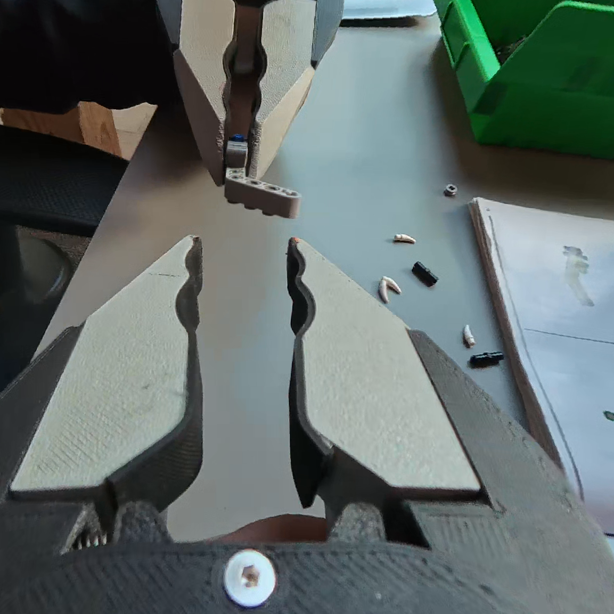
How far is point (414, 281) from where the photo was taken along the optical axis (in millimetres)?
263

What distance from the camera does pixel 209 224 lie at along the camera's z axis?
259mm

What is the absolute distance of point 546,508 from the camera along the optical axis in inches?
2.71

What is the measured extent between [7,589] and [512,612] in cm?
5.6

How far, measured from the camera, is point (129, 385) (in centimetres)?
7.7

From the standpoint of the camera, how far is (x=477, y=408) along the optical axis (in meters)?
0.083

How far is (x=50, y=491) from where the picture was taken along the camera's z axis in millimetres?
59

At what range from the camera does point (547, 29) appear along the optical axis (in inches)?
10.67

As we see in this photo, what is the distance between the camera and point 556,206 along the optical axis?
1.062 ft

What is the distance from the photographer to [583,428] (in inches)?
8.53

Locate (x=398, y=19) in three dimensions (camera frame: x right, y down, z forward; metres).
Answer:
(0.093, -0.310, 0.461)

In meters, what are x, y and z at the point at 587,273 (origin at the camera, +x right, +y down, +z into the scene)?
(0.163, -0.022, 0.284)

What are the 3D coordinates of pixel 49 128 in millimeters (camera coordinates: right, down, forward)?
(-572, -396, 847)

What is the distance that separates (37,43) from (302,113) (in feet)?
0.664
